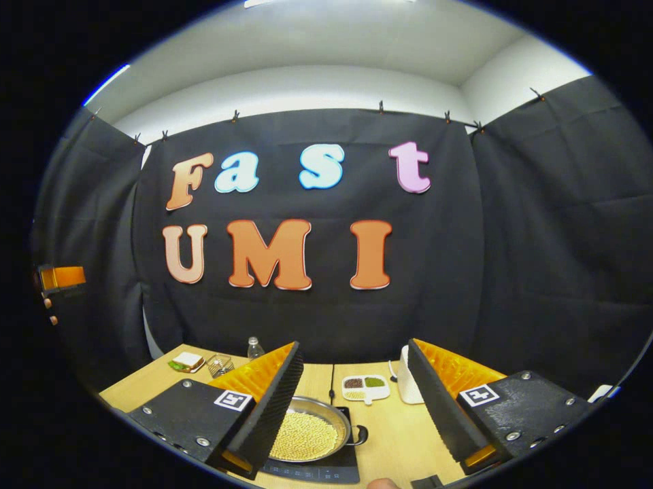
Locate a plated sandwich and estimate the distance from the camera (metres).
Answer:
[186,362], 0.606 metres

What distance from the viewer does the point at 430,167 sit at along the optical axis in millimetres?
897

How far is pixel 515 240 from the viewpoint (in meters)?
0.664

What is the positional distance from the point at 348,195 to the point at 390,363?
80.9 cm

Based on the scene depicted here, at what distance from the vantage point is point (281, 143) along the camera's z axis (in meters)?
0.912

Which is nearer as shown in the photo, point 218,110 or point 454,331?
point 454,331

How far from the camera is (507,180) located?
70.1 centimetres

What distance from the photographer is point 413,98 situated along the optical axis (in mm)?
1075

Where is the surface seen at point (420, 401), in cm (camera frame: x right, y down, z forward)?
(25.4, 51.9, 42.4)

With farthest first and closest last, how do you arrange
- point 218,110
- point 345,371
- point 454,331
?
1. point 218,110
2. point 454,331
3. point 345,371

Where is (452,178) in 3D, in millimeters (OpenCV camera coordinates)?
(601, -369, 884)

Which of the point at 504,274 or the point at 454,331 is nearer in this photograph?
the point at 504,274

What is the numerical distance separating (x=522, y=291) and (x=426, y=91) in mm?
1599

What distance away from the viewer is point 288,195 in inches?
35.17

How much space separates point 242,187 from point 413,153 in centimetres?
80.6

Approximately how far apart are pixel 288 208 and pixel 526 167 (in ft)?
3.512

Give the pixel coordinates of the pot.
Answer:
[311,435]

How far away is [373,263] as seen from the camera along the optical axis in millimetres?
874

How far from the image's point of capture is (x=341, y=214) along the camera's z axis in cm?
88.5

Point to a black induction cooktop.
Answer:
[311,467]

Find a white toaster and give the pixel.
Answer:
[409,388]
